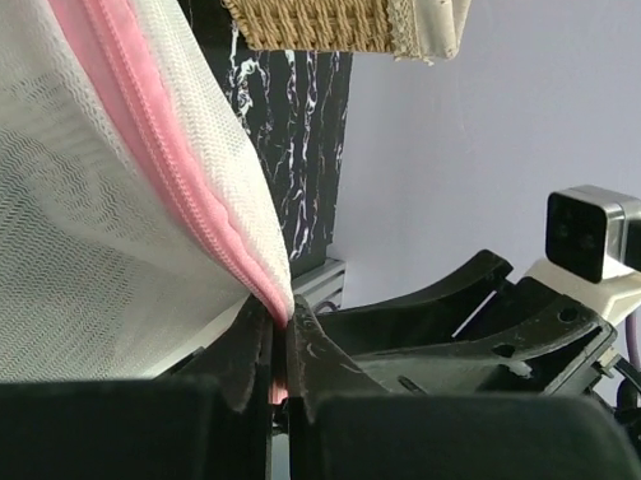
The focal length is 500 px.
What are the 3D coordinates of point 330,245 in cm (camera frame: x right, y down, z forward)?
(1.5, 0.8, 78.3)

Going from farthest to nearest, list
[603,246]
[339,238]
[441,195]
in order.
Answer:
[339,238]
[441,195]
[603,246]

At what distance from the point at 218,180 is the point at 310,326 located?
0.124ft

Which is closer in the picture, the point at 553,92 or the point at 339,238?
the point at 553,92

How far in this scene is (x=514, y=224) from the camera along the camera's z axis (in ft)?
2.21

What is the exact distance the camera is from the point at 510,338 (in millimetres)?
217

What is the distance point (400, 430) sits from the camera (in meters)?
0.03

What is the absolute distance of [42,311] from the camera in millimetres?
140

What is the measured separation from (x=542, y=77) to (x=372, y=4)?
0.36 m

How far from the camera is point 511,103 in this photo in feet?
2.11

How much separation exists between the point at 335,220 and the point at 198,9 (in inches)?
17.40

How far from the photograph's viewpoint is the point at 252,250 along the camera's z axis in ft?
0.36

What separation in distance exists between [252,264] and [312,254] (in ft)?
1.84

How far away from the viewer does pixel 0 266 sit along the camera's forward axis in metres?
0.14

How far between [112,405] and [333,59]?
24.39 inches

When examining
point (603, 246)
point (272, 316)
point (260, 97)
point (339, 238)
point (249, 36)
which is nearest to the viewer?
point (272, 316)

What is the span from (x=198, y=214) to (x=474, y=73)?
0.63 metres

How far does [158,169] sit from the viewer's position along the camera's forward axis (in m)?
0.10

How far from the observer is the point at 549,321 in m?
0.22

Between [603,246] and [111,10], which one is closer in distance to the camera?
[111,10]

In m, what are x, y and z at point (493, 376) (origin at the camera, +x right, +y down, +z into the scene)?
(0.073, 0.058, 0.213)

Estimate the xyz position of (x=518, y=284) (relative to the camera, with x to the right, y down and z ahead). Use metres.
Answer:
(0.103, 0.023, 0.266)

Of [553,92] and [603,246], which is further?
[553,92]
